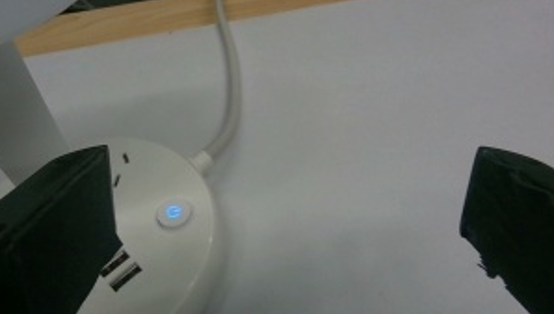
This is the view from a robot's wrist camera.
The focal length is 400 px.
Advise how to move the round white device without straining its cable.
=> Lift it by its body, not the cable.
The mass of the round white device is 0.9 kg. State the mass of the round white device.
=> The round white device has a mass of 0.9 kg.
Tell me how far it is between pixel (x=69, y=290) and the lit blue power button seen at (x=173, y=212). Round it.
=> 4in
Depth to the USB sockets seen at (x=119, y=272), please. Round it.
=> 6in
Range to the lit blue power button seen at (x=173, y=212)? Round it.
=> 7in
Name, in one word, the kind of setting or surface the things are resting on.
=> Tabletop
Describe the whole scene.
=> A round white device with a glowing blue button, slots and a pale cable sits on a plain whitish surface. Two dark gripper fingers reach in from the left and right edges, and a strip of wood-coloured material runs along the top.
